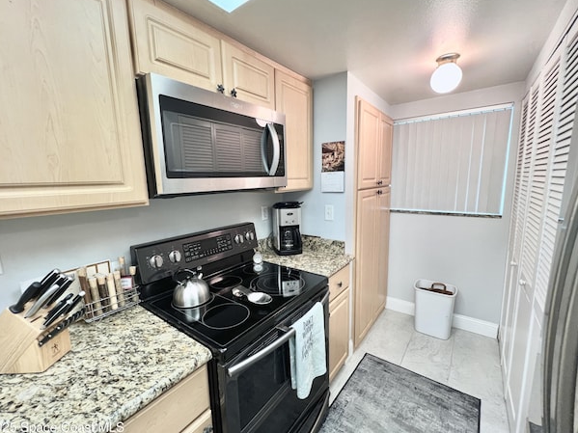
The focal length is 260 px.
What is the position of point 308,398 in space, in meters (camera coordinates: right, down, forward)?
(0.11, 1.00, 1.40)

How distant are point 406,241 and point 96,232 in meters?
2.63

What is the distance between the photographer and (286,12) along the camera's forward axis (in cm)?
115

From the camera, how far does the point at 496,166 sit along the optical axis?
7.29 ft

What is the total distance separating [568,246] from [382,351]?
210 centimetres

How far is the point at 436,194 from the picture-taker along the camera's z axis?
2.51 meters

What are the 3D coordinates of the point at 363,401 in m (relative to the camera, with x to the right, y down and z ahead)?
(0.50, 1.26, 1.75)

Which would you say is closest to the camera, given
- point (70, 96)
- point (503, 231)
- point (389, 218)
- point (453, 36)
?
point (70, 96)

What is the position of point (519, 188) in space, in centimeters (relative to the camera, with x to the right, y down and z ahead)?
(164, -20, 185)

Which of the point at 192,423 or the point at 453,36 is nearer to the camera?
the point at 192,423

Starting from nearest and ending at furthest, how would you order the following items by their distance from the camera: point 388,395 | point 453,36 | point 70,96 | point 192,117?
point 70,96 → point 192,117 → point 453,36 → point 388,395

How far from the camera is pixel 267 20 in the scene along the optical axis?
1.21 m

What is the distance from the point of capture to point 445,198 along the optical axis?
247cm

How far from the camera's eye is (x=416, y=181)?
259 centimetres

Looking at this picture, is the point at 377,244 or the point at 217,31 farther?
the point at 377,244

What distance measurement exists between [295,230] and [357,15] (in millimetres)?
1330

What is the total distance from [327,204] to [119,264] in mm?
1396

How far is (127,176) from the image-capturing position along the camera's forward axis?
993 mm

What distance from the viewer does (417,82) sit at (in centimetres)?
201

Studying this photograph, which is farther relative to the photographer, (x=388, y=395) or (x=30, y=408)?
(x=388, y=395)

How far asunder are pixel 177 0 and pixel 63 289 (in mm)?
1185

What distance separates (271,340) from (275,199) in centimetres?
128

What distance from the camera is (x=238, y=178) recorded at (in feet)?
4.37
